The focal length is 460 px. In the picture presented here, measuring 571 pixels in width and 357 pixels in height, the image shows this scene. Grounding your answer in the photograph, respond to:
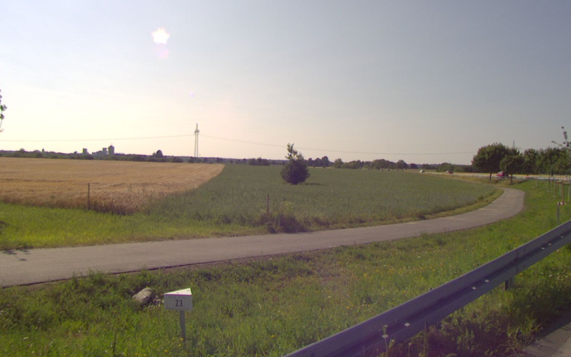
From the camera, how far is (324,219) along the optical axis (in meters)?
20.0

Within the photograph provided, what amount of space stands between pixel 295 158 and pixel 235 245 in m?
65.3

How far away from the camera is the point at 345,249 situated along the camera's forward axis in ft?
40.5

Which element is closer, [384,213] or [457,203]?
[384,213]

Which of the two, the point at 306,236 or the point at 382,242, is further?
the point at 306,236

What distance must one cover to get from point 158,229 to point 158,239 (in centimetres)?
155

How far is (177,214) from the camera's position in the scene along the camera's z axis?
1816 cm

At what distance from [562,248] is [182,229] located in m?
10.1

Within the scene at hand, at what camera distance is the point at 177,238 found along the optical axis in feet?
41.8

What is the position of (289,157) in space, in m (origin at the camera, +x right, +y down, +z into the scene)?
(0.62, -3.34, 76.04)

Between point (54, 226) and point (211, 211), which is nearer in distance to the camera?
point (54, 226)

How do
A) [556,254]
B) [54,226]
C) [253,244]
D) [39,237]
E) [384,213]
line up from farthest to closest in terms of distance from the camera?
[384,213] > [54,226] > [253,244] > [39,237] > [556,254]

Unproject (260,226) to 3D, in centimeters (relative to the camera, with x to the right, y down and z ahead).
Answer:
(-91, 166, 1662)

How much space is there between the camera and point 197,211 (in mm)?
18024

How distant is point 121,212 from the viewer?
18.4 meters

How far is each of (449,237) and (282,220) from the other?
5.88 m

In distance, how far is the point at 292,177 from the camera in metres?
75.2

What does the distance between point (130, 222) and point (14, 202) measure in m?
9.55

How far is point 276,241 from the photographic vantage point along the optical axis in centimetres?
1333

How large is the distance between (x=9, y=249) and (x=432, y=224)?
62.1 ft

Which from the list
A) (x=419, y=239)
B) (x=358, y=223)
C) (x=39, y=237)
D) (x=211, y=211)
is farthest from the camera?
(x=358, y=223)

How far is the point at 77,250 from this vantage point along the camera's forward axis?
32.3ft

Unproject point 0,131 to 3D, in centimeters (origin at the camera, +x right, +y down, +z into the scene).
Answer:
(-875, -137, 1334)
